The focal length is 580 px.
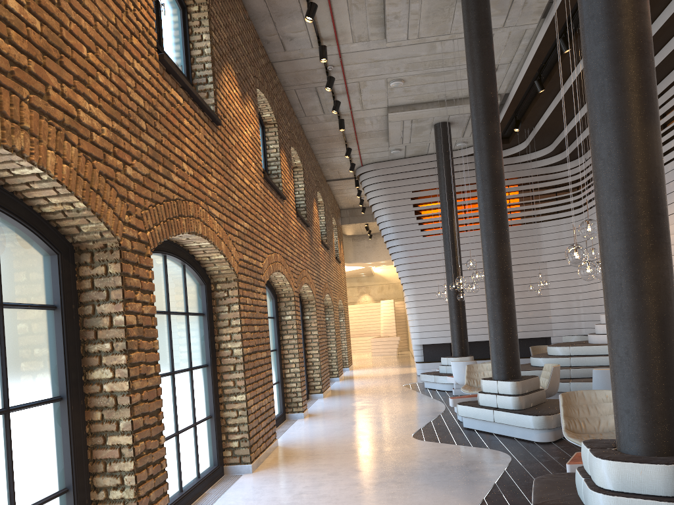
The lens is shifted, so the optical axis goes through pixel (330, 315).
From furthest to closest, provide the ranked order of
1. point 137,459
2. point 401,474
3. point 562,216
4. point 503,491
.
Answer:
point 562,216, point 401,474, point 503,491, point 137,459

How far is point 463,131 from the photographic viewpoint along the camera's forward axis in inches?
546

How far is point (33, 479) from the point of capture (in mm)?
3288

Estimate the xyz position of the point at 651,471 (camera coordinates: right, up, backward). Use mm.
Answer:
(1717, -838, -3104)

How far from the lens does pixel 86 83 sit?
138 inches

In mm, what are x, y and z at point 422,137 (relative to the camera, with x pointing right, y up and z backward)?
(2239, 4310, -14027)

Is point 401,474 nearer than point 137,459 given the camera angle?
No

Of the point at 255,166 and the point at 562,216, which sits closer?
the point at 255,166

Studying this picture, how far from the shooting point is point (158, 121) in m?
4.63

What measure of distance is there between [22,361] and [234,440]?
3.57 metres

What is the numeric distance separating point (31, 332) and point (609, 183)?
3.46 m

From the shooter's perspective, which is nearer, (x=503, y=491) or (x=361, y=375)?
(x=503, y=491)

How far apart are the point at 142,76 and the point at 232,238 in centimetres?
234

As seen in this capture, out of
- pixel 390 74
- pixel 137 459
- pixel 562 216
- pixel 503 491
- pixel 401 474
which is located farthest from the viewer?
pixel 562 216

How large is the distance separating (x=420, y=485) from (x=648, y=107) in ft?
12.2

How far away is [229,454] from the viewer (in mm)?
6570

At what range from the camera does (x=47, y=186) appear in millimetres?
3144

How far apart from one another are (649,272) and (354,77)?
8643 millimetres

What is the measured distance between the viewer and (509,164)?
15.5m

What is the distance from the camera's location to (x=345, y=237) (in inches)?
1136

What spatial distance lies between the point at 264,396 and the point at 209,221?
263 centimetres

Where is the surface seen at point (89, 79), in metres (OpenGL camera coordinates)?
(-1.46, 1.43, -3.53)

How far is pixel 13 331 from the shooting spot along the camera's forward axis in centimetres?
322
